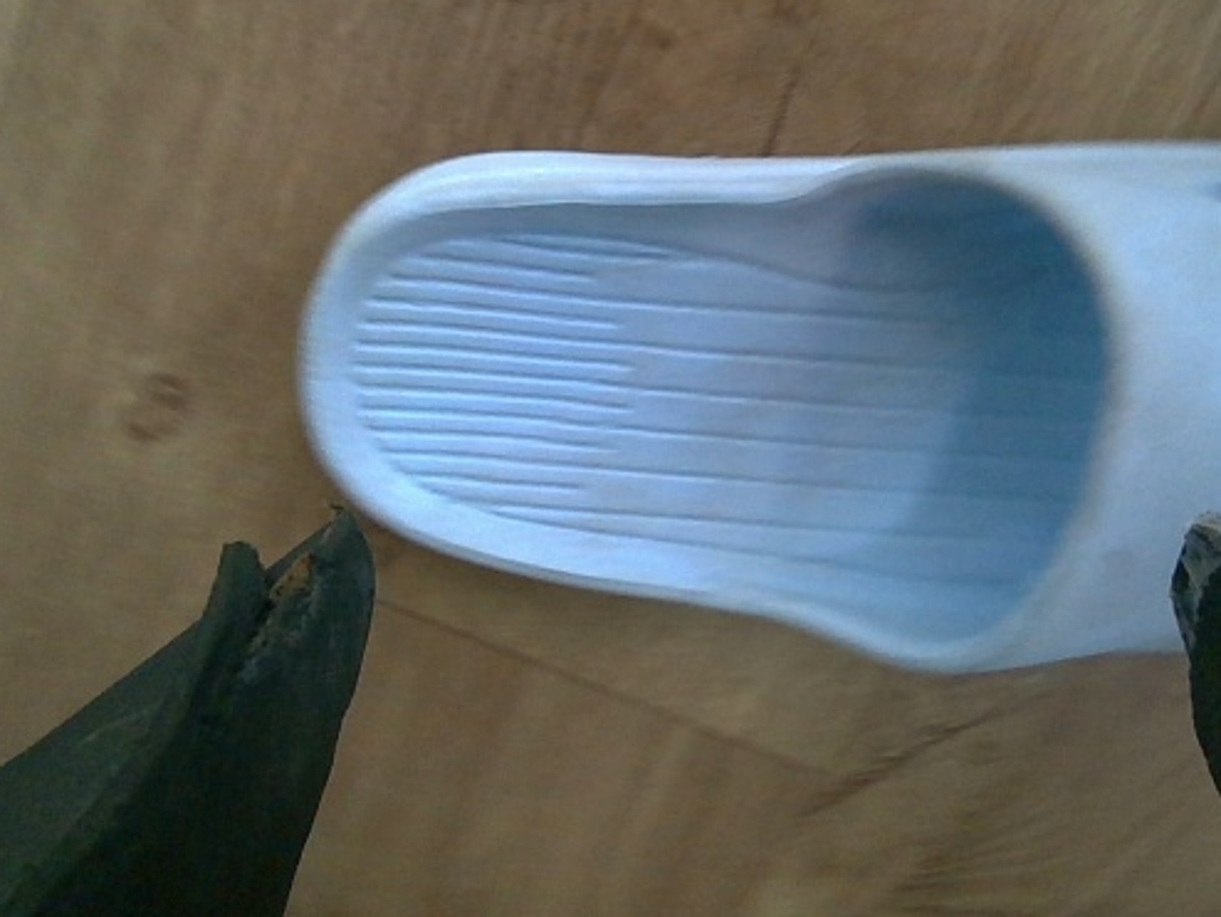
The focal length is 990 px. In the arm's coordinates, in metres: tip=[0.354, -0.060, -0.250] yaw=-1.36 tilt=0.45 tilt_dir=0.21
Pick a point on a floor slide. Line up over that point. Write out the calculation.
Floor slide: at (727, 391)
Where the gripper would land: (714, 417)
Offset right in the image ≈ 0.002 m
Offset up in the image ≈ 0.005 m
Image right, in the arm's axes = (cos(yaw), sin(yaw)) = (cos(-1.36), sin(-1.36)) = (0.209, -0.978)
Image up, in the arm's axes = (-sin(yaw), cos(yaw)) = (0.978, 0.209)
Move = offset right × image right + offset up × image up = 0.002 × (0.209, -0.978) + 0.005 × (0.978, 0.209) = (0.005, -0.001) m
Goal = tip + move = (0.354, -0.060) + (0.005, -0.001) = (0.359, -0.061) m
Distance to move = √(0.005² + (-0.001)²) = 0.005 m
Lined up before moving (within 0.02 m)? 0.005 < 0.02, so yes
